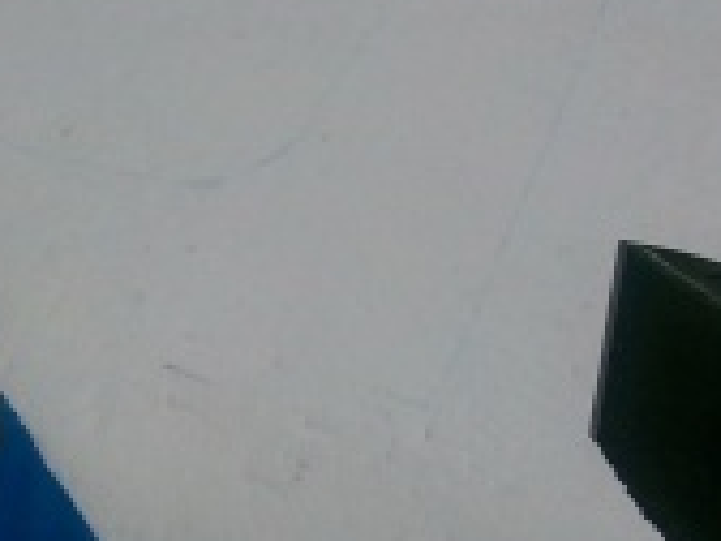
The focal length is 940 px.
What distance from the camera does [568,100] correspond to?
30.5 centimetres

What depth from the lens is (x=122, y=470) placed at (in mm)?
209

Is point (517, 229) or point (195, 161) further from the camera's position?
point (195, 161)

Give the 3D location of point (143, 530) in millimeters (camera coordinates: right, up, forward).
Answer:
(-48, -57, 199)

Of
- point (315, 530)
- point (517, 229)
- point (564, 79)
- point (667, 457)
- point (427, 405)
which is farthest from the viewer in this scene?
point (564, 79)

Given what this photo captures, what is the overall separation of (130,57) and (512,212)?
152mm

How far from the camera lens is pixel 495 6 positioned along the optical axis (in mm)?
347

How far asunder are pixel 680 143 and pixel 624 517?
0.421 ft

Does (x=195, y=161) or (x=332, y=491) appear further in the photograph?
(x=195, y=161)

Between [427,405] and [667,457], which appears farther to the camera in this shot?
[427,405]

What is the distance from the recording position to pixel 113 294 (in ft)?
0.819

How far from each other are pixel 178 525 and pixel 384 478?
0.153 ft

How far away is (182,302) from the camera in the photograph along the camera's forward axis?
0.247m

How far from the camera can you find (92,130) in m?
0.303

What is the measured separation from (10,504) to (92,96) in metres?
0.165

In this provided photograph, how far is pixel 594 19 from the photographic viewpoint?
13.36 inches

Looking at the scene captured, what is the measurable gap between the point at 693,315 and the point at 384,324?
148 millimetres

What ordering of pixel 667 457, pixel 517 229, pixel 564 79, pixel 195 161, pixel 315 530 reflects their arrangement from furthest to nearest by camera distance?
pixel 564 79
pixel 195 161
pixel 517 229
pixel 315 530
pixel 667 457

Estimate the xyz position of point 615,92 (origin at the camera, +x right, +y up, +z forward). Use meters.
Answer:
(0.077, 0.055, 0.308)

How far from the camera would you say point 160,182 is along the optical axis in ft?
0.928

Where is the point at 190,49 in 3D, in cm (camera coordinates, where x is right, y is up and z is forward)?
(-6.2, 8.0, 33.6)

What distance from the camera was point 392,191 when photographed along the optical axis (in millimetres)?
277

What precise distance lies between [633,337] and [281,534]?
0.374 ft
